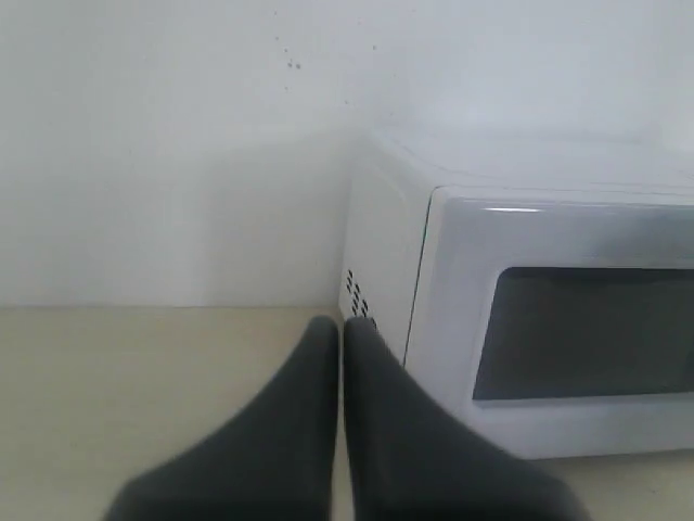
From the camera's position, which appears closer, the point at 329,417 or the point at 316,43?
the point at 329,417

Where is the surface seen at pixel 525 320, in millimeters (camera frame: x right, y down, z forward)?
(129, 60, 382)

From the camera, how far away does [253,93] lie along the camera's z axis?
526mm

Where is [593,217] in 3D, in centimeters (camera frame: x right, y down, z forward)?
(16.6, -1.2, 35.8)

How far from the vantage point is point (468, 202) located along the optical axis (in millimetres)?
337

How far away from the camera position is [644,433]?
1.434 ft

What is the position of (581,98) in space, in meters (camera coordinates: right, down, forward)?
(0.269, -0.157, 0.611)

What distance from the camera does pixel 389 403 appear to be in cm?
7.7

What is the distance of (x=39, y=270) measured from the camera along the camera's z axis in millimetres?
551

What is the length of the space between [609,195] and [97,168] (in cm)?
45.3

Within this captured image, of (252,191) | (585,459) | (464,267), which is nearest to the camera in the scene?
(464,267)

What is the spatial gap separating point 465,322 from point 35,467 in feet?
1.031

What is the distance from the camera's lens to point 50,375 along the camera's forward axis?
471 mm

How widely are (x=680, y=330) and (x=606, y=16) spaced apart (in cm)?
35.5

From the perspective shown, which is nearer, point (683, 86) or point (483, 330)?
point (483, 330)

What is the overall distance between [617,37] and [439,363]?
0.450 m

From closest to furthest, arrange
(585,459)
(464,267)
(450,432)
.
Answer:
(450,432)
(464,267)
(585,459)

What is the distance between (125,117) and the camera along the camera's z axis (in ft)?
1.680

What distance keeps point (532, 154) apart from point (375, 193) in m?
0.150

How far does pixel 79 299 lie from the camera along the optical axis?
569mm

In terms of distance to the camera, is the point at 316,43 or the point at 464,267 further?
the point at 316,43

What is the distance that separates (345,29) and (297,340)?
1.032 ft

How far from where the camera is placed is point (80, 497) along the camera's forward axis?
1.164ft
